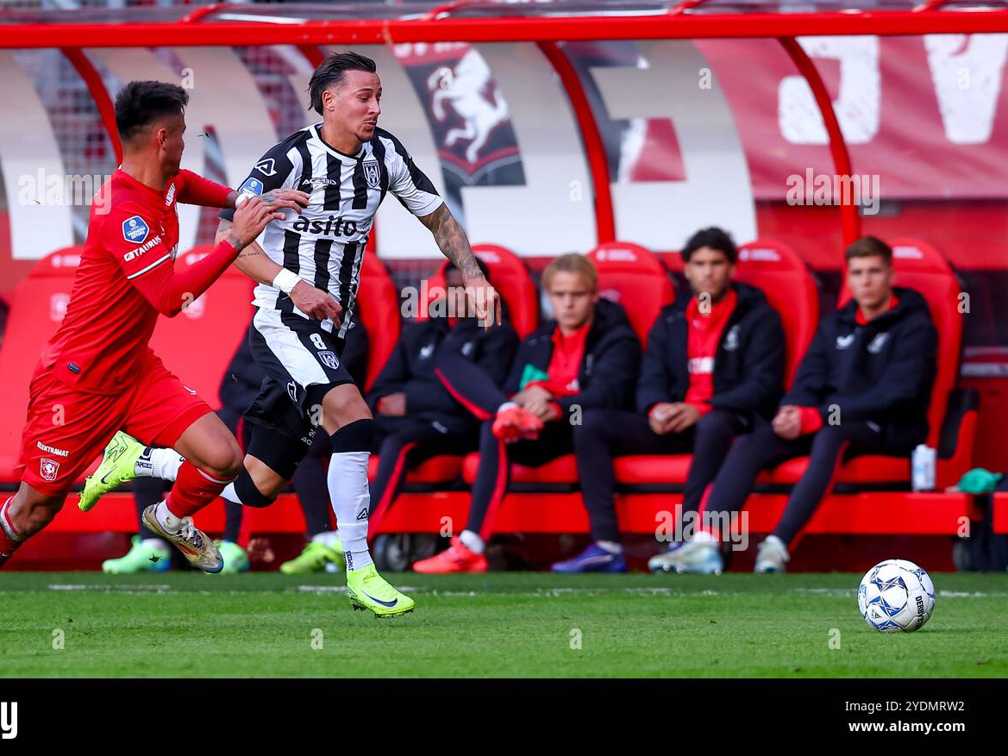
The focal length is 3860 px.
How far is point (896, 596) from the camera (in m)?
10.46
